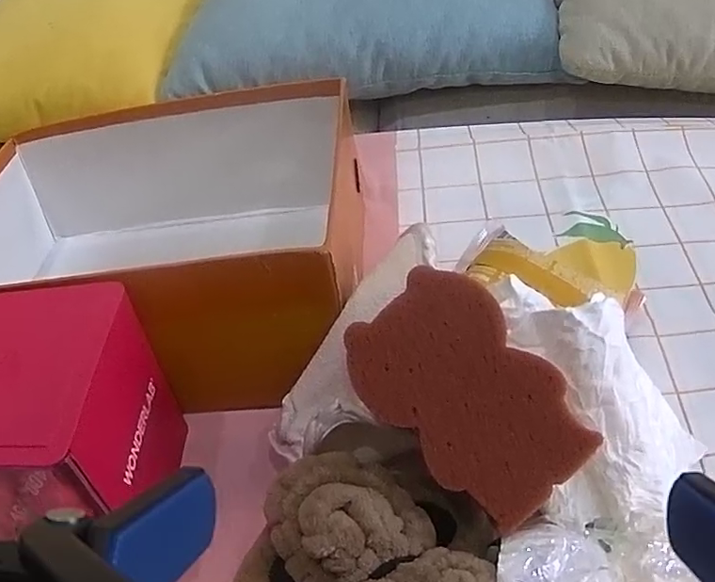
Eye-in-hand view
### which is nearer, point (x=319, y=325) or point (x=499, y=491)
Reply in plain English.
Closer: point (x=499, y=491)

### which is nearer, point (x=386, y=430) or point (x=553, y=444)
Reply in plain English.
Closer: point (x=553, y=444)

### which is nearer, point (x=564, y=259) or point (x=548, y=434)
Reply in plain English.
Closer: point (x=548, y=434)

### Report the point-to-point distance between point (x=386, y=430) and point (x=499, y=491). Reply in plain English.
2.8 inches

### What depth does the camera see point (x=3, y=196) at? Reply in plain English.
It's about 20.8 inches away.

